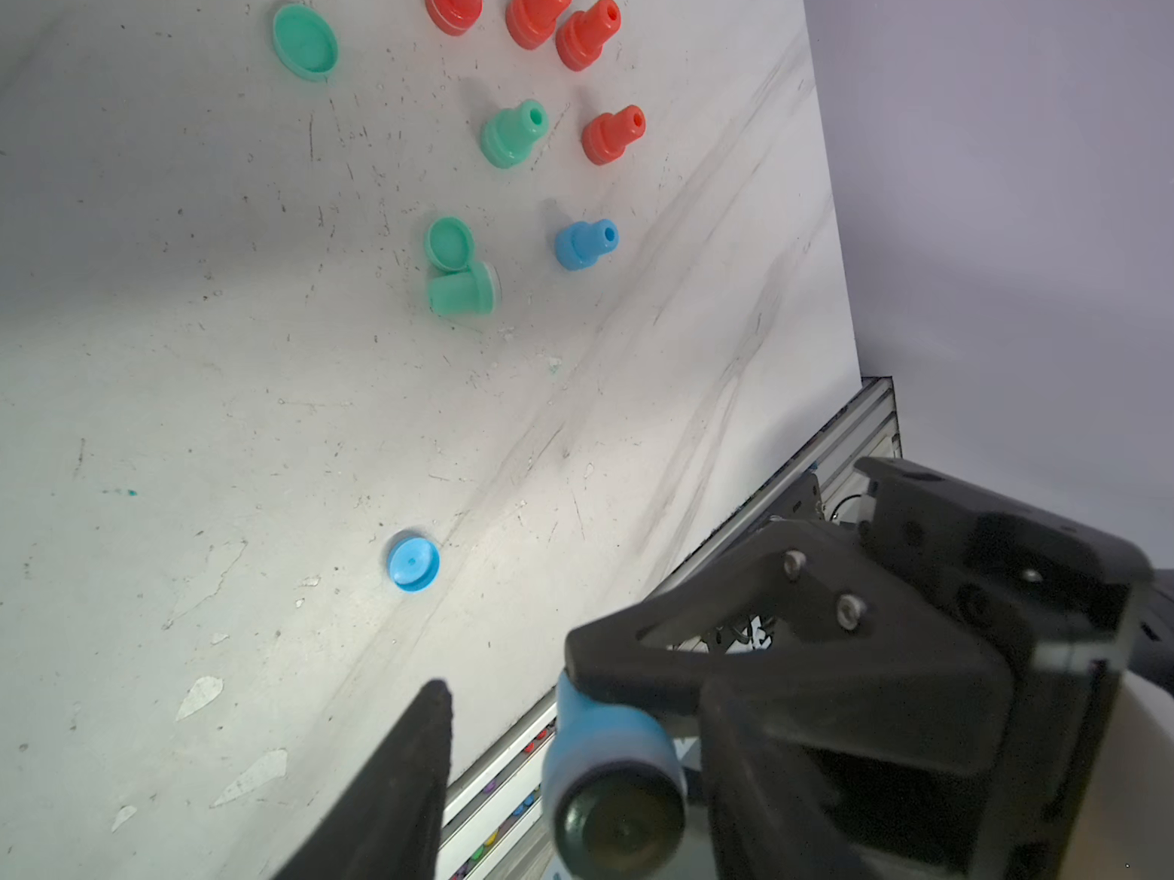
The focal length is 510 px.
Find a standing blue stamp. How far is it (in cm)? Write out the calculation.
Position in the image: (585, 245)
Opposite edges: (555, 254), (617, 233)
Apparent size = sqrt((617 - 555)**2 + (254 - 233)**2) = 65 px
Physical size ~ 4.1 cm
Distance from the camera = focal length * physical size / apparent size = 510 * 4.1 / 65 = 32.2 cm
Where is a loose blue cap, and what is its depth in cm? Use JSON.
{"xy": [412, 562], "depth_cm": 27.1}
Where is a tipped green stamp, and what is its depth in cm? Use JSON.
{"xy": [463, 293], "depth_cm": 26.5}
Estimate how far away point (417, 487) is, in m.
0.27
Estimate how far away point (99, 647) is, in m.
0.20
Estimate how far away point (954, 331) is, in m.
0.57
